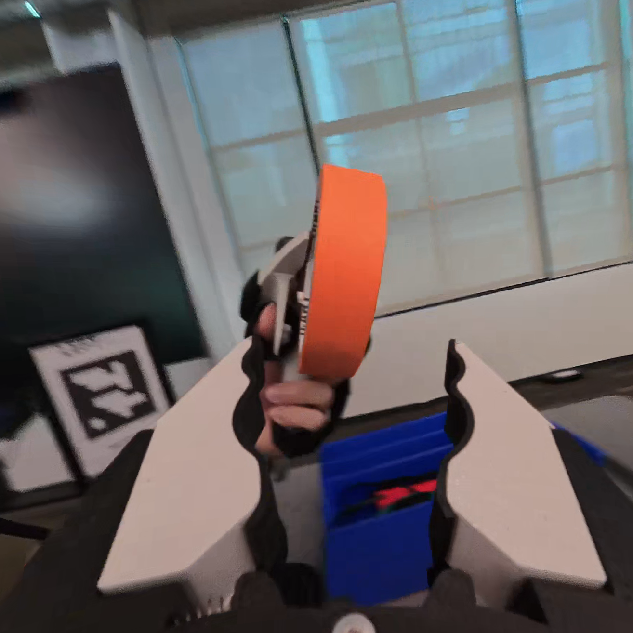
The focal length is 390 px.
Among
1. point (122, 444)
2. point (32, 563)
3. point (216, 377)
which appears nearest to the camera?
point (32, 563)

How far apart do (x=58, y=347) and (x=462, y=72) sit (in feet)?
10.10

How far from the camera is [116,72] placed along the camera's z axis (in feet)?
4.68

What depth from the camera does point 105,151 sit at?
1.44 metres

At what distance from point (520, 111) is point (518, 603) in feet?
11.31

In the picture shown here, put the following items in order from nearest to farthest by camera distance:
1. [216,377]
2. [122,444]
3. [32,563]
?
[32,563]
[216,377]
[122,444]

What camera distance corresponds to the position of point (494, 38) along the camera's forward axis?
2820 mm

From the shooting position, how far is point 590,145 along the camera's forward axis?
2.80 m

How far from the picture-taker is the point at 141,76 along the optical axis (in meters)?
2.66

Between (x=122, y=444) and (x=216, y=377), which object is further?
(x=122, y=444)

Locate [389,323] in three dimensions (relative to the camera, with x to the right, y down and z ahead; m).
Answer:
(0.561, 0.075, 2.895)

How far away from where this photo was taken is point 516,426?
0.08 metres

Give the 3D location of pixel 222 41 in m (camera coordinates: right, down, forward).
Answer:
(-0.580, -1.761, 2.925)

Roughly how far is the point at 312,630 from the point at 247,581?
0.58 inches

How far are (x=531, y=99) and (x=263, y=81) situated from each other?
186.6 cm

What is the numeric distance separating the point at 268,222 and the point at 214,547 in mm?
3019

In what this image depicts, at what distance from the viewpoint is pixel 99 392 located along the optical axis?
825 millimetres

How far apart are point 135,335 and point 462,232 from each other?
8.418 feet

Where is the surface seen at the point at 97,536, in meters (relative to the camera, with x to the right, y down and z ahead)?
(-0.037, 0.039, 0.067)

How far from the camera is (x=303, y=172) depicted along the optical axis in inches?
116.29

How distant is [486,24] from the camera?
2817mm

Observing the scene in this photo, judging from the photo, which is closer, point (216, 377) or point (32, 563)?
point (32, 563)
